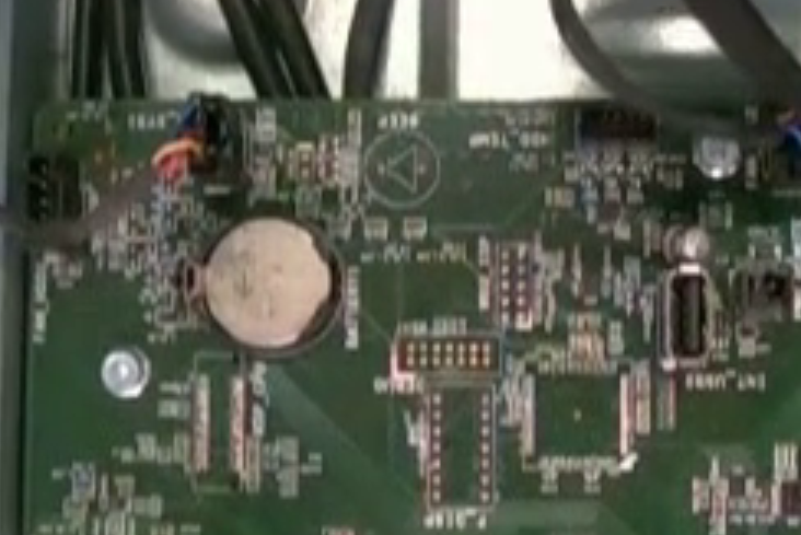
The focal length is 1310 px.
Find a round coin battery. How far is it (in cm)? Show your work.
Pixel: (267, 283)
Endpoints: (267, 218), (267, 352)
Apparent size = 352 - 218 = 134 px
Actual size: about 2.1 cm
Distance from the camera = focal length * actual size / apparent size = 1310 * 2.1 / 134 = 20.5 cm
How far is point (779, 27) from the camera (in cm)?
22.3
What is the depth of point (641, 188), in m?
0.209
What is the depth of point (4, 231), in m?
0.203
